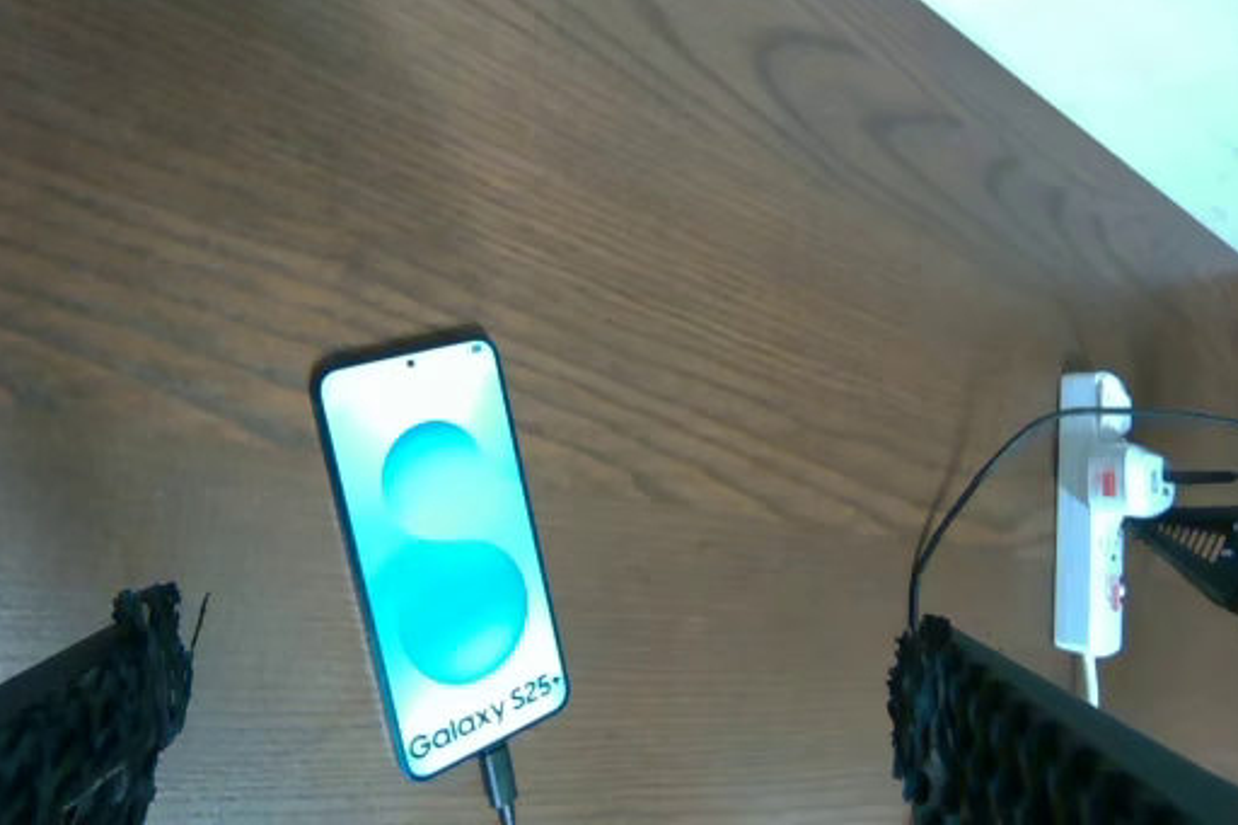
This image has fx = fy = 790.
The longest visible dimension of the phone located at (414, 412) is 15.8 cm.
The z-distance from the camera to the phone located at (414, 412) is 29.3 cm.
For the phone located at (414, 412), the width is 7.3 cm.
